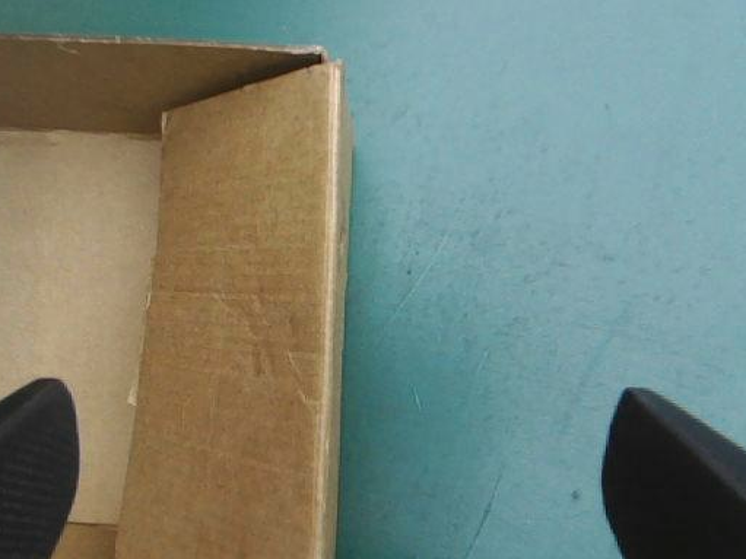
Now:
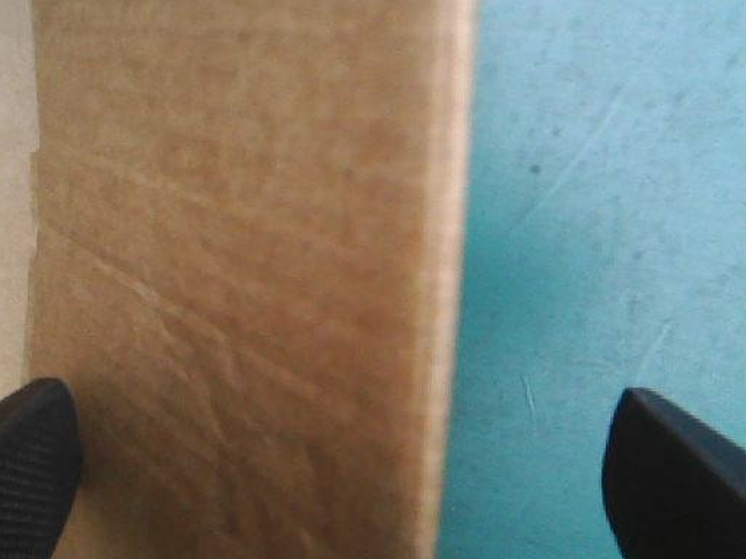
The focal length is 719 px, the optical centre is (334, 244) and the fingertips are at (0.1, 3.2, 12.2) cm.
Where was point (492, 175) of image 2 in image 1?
[387, 276]
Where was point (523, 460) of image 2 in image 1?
[417, 441]
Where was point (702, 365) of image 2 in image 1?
[507, 374]
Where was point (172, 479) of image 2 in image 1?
[230, 368]
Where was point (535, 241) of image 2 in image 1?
[412, 310]
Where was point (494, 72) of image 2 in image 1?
[384, 224]
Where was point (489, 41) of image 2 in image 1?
[380, 210]
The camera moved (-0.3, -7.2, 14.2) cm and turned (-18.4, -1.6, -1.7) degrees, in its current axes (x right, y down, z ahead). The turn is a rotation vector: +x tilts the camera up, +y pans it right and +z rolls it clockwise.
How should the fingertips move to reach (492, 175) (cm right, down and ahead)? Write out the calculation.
In image 1: (387, 276)
Lens distortion: small
Corrected for the turn = (387, 276) rotated by (18.4, 1.6, 1.7) degrees = (412, 42)
Disparity in y = 42 - 175 = -133 px
Pixels from centre = 42 - 244 = -202 px
Depth = (focal length * move down - pixels from centre * move ahead) / disparity = (719 * (-7.2) - (-202) * 14.2) / (-133) = (-5176.8 - (-2868.4)) / (-133) = -2308.4 / (-133) = 17.4 cm
Right of the camera = (x - centre x) * depth / focal length = (492 - 334) * 17.4 / 719 = 3.8 cm
Down from the camera = (y - centre y) * depth / focal length = (175 - 244) * 17.4 / 719 = -1.7 cm
From the fingertips = (right, down, depth) - fingertips = (3.8, -1.7, 17.4) - (0.1, 3.2, 12.2) = (3.7, -4.9, 5.2) cm
Would closing now pinch that exact spot? no
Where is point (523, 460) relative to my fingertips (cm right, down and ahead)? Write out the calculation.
In image 1: (417, 441)
Lens distortion: small
Corrected for the turn = (417, 441) rotated by (18.4, 1.6, 1.7) degrees = (432, 208)
Disparity in y = 208 - 460 = -252 px
Pixels from centre = 208 - 244 = -36 px
Depth = (focal length * move down - pixels from centre * move ahead) / disparity = (719 * (-7.2) - (-36) * 14.2) / (-252) = (-5176.8 - (-511.2)) / (-252) = -4665.6 / (-252) = 18.5 cm
Right of the camera = (x - centre x) * depth / focal length = (523 - 334) * 18.5 / 719 = 4.9 cm
Down from the camera = (y - centre y) * depth / focal length = (460 - 244) * 18.5 / 719 = 5.6 cm
From the fingertips = (right, down, depth) - fingertips = (4.9, 5.6, 18.5) - (0.1, 3.2, 12.2) = (4.8, 2.4, 6.3) cm
Would closing now pinch that exact spot? no
